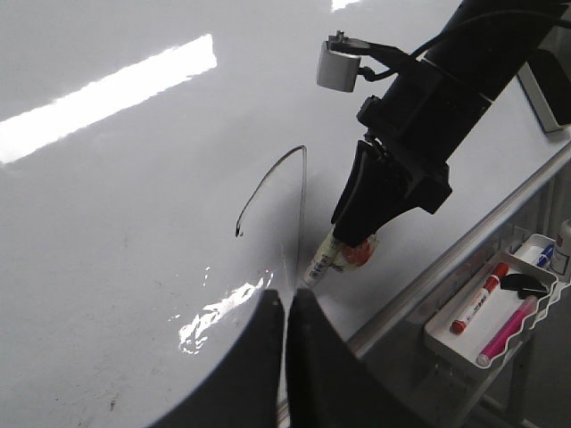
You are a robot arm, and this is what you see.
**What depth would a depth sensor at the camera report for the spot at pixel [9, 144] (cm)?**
roughly 30.8 cm

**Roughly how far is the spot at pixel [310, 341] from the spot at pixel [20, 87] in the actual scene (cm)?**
roughly 32.7 cm

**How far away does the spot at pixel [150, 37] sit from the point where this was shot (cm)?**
roughly 38.0 cm

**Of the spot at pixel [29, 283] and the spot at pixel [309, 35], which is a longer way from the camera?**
the spot at pixel [309, 35]

